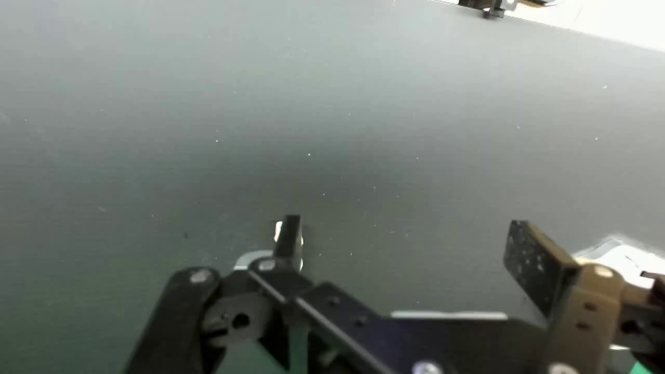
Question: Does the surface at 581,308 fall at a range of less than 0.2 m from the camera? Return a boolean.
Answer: true

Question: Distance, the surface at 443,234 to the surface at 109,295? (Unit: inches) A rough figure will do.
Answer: 20 in

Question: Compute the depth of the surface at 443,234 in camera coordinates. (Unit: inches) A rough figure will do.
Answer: 22 in

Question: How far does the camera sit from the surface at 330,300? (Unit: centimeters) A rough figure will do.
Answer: 9 cm

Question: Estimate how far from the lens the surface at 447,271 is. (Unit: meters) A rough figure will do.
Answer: 0.58 m

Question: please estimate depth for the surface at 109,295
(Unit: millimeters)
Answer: 575 mm

